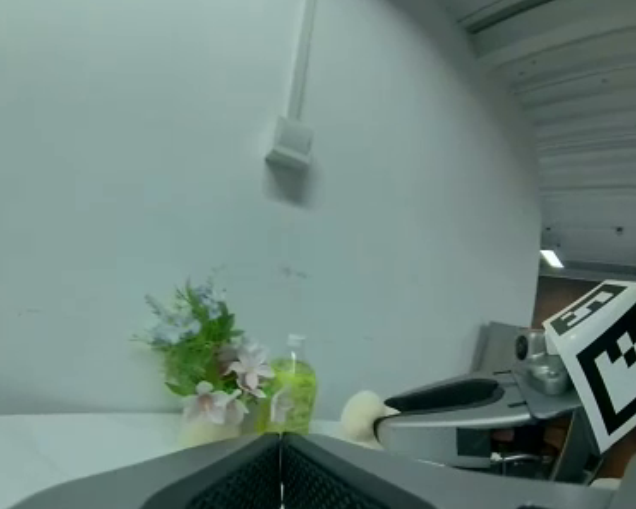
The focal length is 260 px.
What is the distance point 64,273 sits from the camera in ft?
1.089

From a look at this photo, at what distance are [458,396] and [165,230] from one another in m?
0.504

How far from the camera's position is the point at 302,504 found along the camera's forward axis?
2.76 inches

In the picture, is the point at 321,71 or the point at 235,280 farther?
the point at 321,71

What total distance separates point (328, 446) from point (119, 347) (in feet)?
1.580

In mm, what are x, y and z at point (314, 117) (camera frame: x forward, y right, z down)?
(626, -2, -338)

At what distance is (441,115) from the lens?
927 mm

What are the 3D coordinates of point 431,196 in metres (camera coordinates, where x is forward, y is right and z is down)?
(0.855, 0.373, -0.199)

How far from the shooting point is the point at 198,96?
0.478m

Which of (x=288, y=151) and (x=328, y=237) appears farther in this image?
(x=328, y=237)

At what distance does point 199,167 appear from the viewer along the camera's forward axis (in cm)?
47.8

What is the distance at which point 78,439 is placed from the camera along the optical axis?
0.240m

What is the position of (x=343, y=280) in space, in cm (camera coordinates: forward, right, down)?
(65.2, 6.5, 6.3)

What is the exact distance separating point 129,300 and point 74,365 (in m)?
0.169

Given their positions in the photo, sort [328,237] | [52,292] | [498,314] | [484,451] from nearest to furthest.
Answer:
[484,451] < [52,292] < [328,237] < [498,314]

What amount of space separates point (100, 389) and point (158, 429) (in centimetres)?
14.1

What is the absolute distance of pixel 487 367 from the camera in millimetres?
956

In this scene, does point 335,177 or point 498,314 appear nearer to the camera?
point 335,177

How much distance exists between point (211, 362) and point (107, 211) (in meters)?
0.332

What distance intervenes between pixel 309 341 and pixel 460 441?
48.5 cm

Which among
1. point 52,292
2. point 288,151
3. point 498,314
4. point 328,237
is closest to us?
point 52,292

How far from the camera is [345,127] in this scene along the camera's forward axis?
675 millimetres

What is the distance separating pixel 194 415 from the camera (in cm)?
29.1
